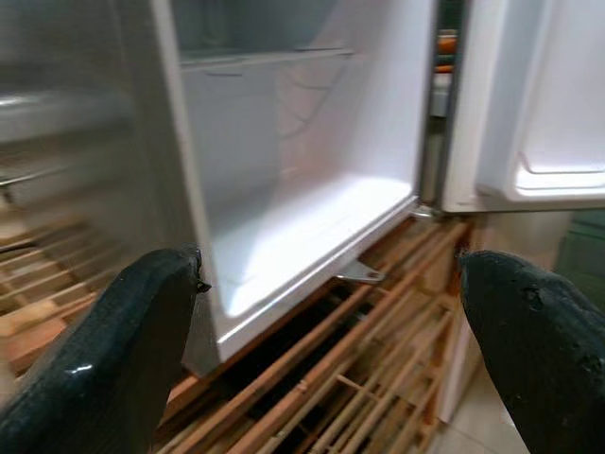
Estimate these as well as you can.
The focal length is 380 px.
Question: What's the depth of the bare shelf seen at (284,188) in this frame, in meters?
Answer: 0.571 meters

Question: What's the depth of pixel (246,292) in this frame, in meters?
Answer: 0.354 meters

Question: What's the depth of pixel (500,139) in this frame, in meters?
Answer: 0.457 meters

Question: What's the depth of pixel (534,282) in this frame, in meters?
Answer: 0.072 meters

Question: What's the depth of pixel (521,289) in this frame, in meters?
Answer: 0.074 meters

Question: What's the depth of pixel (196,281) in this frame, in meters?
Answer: 0.099 meters

